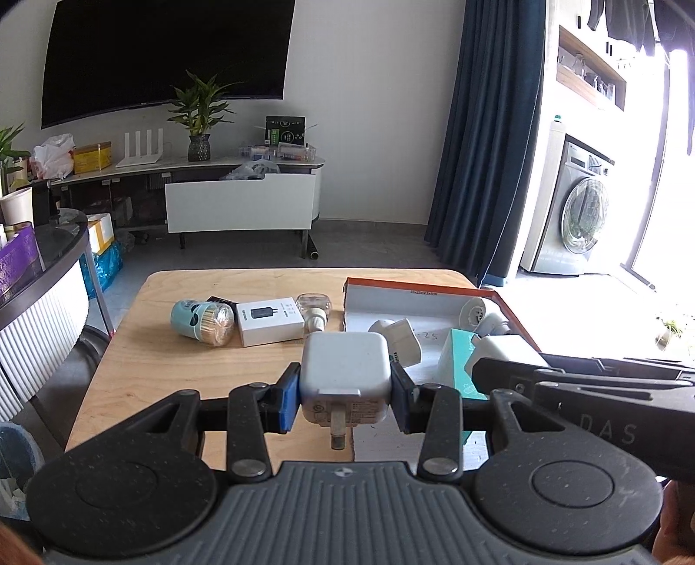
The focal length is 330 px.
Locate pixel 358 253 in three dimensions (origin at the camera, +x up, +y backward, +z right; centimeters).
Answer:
(21.7, -158.2, 6.0)

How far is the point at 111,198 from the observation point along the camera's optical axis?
106.9cm

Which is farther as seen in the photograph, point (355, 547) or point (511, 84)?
point (511, 84)

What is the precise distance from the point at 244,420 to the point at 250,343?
0.955 ft

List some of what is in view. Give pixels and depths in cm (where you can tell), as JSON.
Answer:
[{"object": "small clear bottle", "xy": [313, 308]}, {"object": "white retail box", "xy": [269, 320], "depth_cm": 36.6}, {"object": "pale wooden table", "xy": [173, 370], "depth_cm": 30.9}, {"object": "rounded grey-white plastic wall charger", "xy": [345, 371], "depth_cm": 13.3}]

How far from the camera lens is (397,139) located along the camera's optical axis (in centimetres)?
155.8

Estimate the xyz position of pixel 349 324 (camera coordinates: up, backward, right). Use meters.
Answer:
(-0.035, -0.418, 0.004)

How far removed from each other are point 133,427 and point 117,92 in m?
1.743

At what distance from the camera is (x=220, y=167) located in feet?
3.798

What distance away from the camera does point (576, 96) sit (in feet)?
5.378

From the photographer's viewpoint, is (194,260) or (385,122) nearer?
(194,260)

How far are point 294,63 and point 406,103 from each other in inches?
23.90

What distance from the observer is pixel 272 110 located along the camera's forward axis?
53.42 inches

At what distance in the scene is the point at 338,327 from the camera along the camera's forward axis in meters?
0.414

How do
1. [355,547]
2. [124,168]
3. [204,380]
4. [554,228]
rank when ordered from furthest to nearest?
[554,228] → [124,168] → [204,380] → [355,547]

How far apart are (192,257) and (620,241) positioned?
9.149 feet

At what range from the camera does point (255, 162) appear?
1.164 m

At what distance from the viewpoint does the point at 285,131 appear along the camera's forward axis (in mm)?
1376
